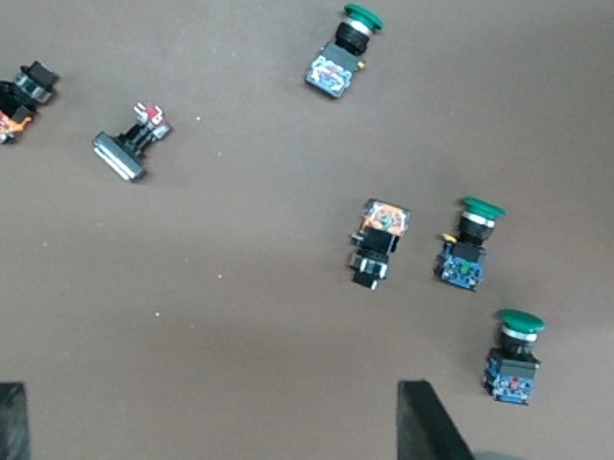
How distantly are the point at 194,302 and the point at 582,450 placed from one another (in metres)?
0.390

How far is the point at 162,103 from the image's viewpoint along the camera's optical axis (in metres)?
0.558

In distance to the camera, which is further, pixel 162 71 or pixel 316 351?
pixel 316 351

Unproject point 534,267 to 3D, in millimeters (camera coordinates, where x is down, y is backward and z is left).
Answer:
(33, -607, -208)

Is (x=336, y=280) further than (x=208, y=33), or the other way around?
(x=336, y=280)

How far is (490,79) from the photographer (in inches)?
22.81

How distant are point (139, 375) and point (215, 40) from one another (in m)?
0.317

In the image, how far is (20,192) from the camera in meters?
0.559

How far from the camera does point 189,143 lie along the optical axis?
56.5 centimetres

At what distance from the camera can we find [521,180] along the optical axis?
595mm

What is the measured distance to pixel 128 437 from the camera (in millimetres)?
599

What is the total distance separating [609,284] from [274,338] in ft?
1.032

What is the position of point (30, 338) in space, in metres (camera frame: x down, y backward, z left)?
(0.101, -0.579, 0.258)

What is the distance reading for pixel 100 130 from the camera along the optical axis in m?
0.557

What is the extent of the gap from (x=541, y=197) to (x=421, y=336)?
168mm

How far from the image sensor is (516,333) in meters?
0.588

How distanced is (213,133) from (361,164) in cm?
13.7

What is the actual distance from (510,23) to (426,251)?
0.220 m

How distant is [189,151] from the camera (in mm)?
566

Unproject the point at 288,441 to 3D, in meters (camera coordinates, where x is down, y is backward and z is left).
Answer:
(0.196, -0.611, 0.018)

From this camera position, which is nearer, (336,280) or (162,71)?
(162,71)
